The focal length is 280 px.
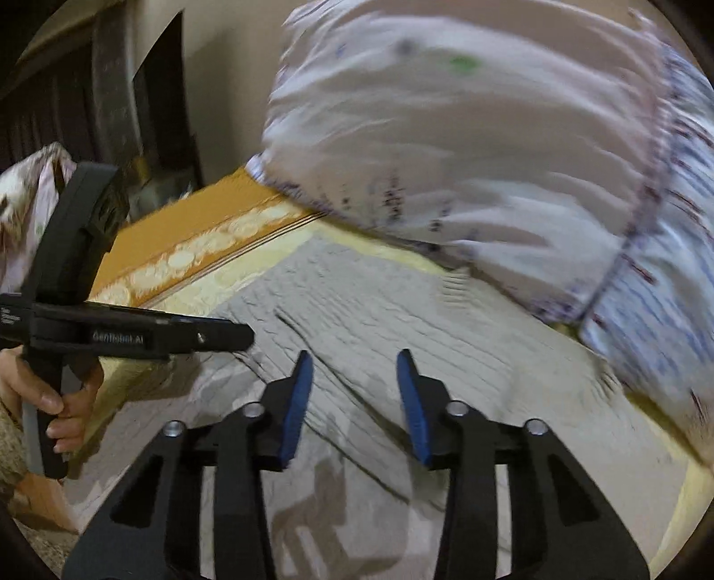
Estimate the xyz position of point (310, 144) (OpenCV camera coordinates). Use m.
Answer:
(-0.054, -0.173, 0.288)

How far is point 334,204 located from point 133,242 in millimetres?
329

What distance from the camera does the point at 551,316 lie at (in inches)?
8.55

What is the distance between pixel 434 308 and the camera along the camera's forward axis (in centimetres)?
23.5

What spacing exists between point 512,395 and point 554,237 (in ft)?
0.450

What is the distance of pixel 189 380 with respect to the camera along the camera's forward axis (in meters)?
0.173

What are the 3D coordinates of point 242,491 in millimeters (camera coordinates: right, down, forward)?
(-27, 47, 48)

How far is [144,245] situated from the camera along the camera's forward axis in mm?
318

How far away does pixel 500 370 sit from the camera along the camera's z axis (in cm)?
19.1

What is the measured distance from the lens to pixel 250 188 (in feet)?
1.460

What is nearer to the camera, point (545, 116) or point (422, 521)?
point (422, 521)

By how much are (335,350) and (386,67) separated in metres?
0.251

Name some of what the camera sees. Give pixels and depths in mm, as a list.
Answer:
- sweater (401, 321): 225 mm

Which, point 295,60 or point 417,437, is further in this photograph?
point 295,60

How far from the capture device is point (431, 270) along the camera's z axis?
0.277 metres

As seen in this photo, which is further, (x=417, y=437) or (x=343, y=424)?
(x=343, y=424)

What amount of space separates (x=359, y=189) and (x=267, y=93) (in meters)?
0.512

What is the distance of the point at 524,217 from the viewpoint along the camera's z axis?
0.650 feet
